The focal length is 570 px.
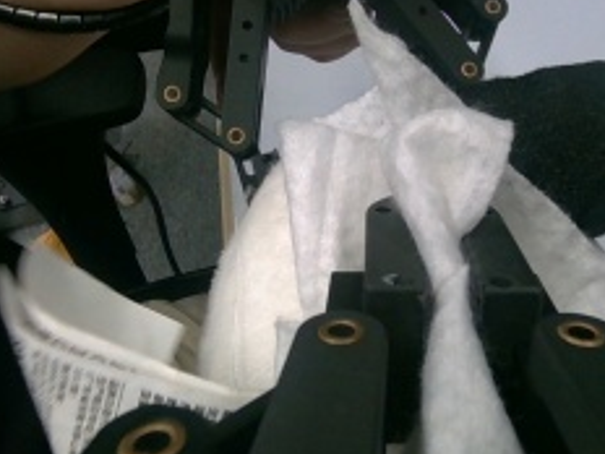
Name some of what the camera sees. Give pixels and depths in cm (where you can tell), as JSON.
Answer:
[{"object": "wipe", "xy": [431, 176], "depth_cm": 9.0}, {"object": "printed label", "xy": [89, 356]}]

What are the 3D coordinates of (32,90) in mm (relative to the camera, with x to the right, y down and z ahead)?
(-209, -108, 464)

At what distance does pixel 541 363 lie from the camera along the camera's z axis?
6.5cm

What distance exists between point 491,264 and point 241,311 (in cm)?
6.4

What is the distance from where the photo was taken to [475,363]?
0.072 m

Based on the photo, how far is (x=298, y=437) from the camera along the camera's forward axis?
54 millimetres

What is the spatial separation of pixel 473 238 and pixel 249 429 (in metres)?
0.045

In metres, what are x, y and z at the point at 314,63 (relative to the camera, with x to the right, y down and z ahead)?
(0.011, -0.138, 0.475)

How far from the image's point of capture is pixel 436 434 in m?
0.066

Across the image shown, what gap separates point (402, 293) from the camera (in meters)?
0.075

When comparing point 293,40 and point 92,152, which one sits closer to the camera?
point 293,40

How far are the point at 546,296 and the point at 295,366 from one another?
0.038m

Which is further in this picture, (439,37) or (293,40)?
(293,40)

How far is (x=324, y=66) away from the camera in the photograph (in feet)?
1.541

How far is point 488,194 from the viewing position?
91 millimetres

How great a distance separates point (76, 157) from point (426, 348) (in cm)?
49.8

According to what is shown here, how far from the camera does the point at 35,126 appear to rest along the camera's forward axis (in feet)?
1.480

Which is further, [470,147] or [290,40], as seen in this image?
[290,40]
